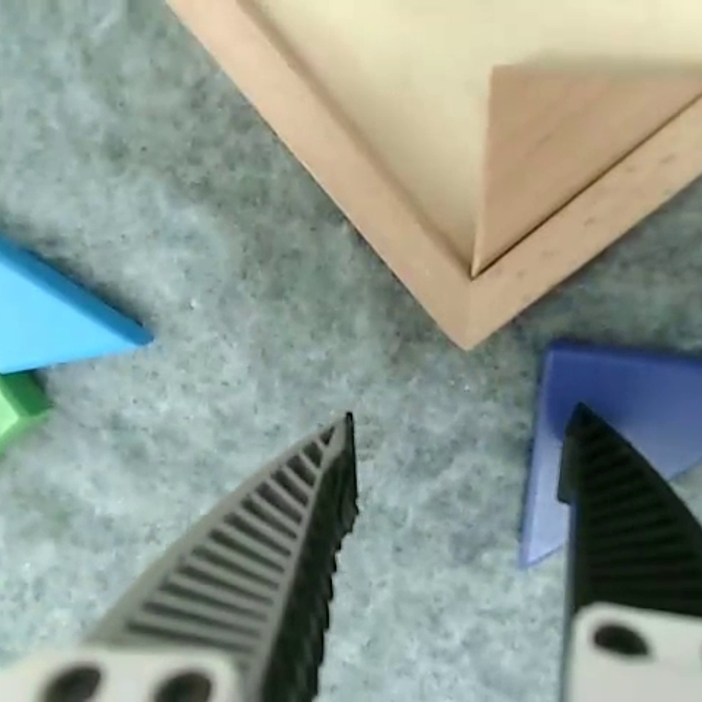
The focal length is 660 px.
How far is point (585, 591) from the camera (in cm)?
8.2
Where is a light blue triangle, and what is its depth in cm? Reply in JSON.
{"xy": [28, 300], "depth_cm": 12.6}
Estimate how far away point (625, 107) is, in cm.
10.0
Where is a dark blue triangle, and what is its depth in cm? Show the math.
Location: (672, 411)
Opposite edges: (595, 344), (674, 476)
Span in the image = √((674 - 595)² + (476 - 344)²) = 154 px
True span ≈ 2.9 cm
Depth = focal length × true span / span in the image = 660 × 2.9 / 154 = 12.4 cm
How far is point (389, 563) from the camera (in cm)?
13.8
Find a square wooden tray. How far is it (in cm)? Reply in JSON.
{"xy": [395, 236], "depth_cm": 11.0}
